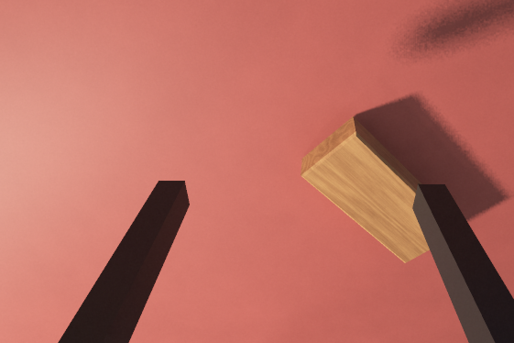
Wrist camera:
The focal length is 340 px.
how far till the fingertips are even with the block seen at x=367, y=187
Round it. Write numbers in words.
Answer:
four centimetres
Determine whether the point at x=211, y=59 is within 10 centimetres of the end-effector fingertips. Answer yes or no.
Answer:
yes
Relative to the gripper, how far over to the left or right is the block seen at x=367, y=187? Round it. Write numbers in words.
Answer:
right by three centimetres
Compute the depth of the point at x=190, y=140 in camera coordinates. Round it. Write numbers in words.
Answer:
nineteen centimetres
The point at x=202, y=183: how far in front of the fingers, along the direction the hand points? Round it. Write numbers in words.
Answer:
six centimetres
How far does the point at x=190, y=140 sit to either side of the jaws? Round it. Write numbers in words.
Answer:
left by six centimetres
